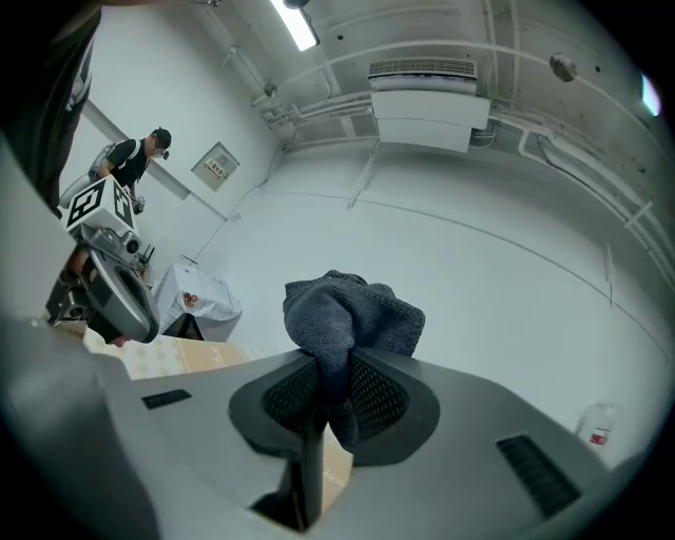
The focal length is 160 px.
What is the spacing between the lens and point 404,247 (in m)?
1.063

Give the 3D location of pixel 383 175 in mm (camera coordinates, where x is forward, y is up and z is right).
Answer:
(1450, 936, 487)

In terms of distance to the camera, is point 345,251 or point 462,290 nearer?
point 462,290

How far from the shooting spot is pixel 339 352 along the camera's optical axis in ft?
0.285

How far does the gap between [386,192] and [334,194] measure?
20.48 inches

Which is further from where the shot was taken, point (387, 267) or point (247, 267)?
point (247, 267)

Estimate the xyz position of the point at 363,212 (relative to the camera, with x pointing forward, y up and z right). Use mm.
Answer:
(1326, 478, 242)

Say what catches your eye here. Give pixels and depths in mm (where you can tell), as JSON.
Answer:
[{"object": "cloth", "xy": [353, 316], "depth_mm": 99}, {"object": "person", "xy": [131, 158]}]

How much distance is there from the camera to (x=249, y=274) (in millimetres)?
1510

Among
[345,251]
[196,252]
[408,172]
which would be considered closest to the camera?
[345,251]

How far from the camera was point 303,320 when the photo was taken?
9.7 centimetres

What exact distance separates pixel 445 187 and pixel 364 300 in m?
1.582

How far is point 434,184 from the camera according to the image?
1200 mm

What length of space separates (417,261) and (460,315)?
0.435 metres

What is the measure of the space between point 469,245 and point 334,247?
998 millimetres

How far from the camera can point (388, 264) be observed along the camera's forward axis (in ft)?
3.467

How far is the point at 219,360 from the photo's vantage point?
0.552 metres

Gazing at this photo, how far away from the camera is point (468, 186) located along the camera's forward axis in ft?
3.502
